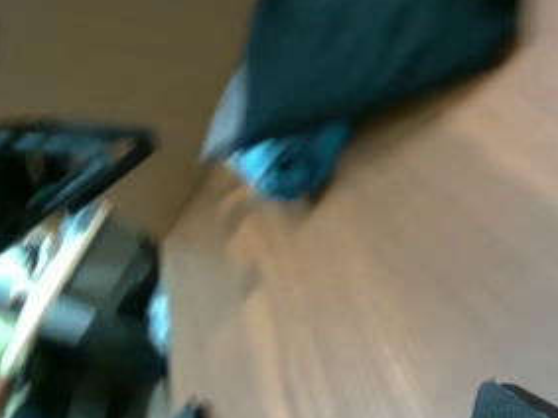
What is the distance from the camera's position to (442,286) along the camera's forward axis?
44.2 cm

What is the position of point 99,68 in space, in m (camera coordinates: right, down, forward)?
(-0.243, -0.191, 0.835)

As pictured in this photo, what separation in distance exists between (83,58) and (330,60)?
16.02 inches

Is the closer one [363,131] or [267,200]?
[363,131]

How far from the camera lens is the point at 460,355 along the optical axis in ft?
1.328

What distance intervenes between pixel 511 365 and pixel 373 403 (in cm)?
10.9

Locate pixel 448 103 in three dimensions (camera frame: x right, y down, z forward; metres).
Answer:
(0.130, -0.084, 0.525)

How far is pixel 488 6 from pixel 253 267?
1.113 ft

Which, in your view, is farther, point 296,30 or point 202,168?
point 202,168

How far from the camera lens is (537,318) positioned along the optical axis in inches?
14.67

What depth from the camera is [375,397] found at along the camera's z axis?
45.1 centimetres

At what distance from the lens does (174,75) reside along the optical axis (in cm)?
86.7

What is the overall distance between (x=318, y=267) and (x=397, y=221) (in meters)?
0.097

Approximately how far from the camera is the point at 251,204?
0.766m

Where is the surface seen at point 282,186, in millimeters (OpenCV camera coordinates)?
(1, -23, 656)

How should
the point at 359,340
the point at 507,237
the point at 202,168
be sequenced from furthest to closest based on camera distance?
the point at 202,168 → the point at 359,340 → the point at 507,237

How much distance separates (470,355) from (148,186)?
0.635 meters

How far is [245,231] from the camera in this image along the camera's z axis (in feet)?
2.457

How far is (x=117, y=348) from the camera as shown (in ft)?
7.568

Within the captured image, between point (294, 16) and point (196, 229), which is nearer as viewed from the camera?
point (294, 16)

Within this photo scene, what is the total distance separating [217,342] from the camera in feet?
2.251

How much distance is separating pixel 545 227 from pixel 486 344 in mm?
75

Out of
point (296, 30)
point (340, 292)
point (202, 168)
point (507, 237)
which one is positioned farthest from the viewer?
point (202, 168)
